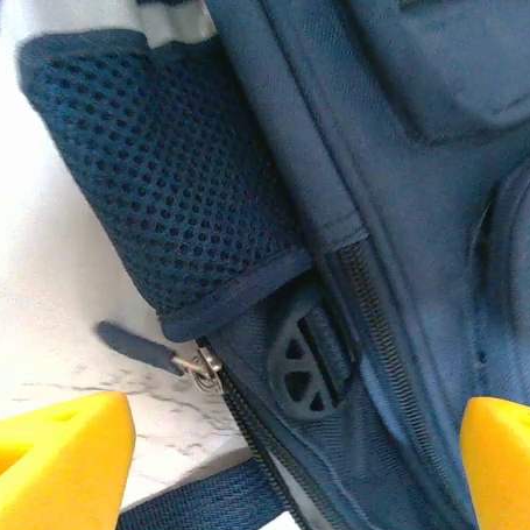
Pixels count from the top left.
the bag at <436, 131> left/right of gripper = Right.
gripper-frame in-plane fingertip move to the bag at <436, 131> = Right 3.8 cm and up 4.6 cm.
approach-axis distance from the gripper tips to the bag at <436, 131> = 6.3 cm.
